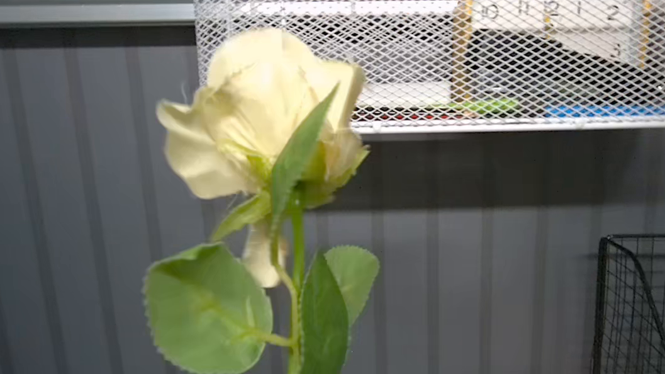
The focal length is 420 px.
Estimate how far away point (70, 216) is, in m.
0.42
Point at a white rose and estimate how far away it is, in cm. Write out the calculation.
Position in the image: (266, 79)
Endpoints: (157, 114), (351, 112)
Apparent size = sqrt((351 - 157)^2 + (114 - 112)^2) = 194 px
Physical size ≈ 8.0 cm
Distance from the camera = focal length * physical size / apparent size = 420 * 8.0 / 194 = 17.3 cm
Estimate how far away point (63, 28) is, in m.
0.39
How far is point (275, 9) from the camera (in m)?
0.28
